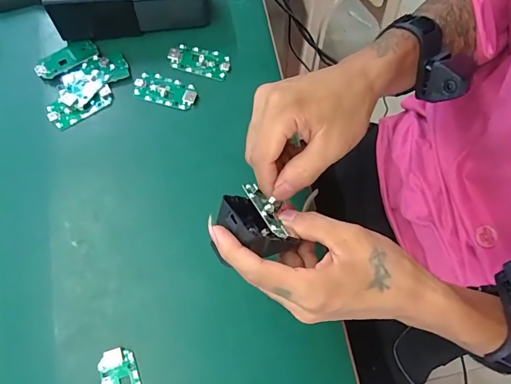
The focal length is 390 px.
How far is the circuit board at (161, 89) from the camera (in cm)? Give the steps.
Edge pixels: (133, 82), (197, 100)
True size ≈ 6.8 cm
Apparent size = √((197 - 133)² + (100 - 82)²) = 66 px
Distance from the camera = focal length · true size / apparent size = 390 · 6.8 / 66 = 40.2 cm
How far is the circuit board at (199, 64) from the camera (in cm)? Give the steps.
Edge pixels: (168, 53), (230, 69)
True size ≈ 6.9 cm
Apparent size = √((230 - 168)² + (69 - 53)²) = 64 px
Distance from the camera = focal length · true size / apparent size = 390 · 6.9 / 64 = 42.0 cm
